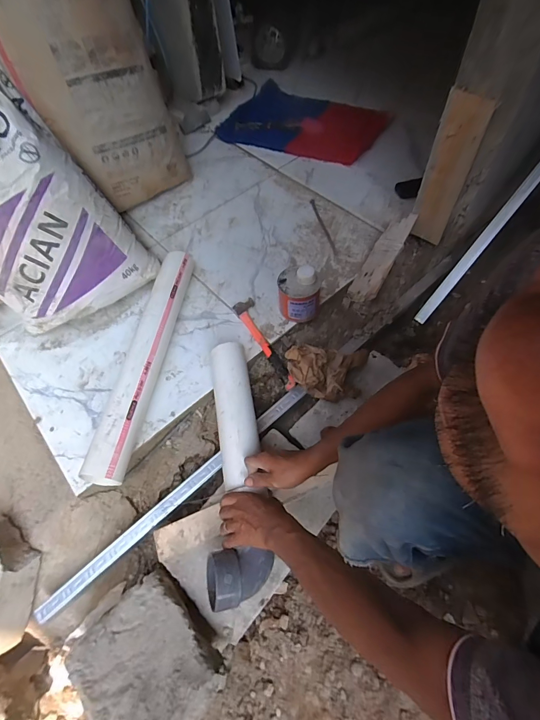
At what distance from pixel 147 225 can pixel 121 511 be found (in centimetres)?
78.4

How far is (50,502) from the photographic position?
70.2 centimetres

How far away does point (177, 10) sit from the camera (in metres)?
1.061

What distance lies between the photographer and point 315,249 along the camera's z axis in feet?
3.176

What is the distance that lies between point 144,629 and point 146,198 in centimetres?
107.8

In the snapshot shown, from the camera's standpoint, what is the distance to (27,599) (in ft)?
2.135

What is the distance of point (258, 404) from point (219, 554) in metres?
0.347

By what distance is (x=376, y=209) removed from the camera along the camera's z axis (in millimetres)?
1037

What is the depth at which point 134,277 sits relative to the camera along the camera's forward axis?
84.6 centimetres

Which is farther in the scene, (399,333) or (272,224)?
(272,224)

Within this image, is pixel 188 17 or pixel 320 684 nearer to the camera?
pixel 320 684

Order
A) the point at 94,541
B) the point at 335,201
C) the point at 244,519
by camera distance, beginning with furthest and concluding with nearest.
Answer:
1. the point at 335,201
2. the point at 94,541
3. the point at 244,519

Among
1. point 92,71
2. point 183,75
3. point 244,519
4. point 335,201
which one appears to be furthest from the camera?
point 183,75

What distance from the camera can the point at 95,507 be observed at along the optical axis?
0.698 m

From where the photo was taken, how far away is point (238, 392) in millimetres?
684

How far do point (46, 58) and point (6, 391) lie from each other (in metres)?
0.784

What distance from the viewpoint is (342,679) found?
57.0cm

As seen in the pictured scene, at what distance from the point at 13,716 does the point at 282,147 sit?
152.9cm

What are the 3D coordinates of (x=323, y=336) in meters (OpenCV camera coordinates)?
(0.132, -0.058, 0.852)

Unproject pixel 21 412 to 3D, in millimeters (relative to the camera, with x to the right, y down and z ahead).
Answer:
(-564, 120, 801)

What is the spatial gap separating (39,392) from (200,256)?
20.33 inches

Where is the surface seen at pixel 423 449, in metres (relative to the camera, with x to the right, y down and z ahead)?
(0.146, 0.085, 0.327)

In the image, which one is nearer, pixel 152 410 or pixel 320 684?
pixel 320 684
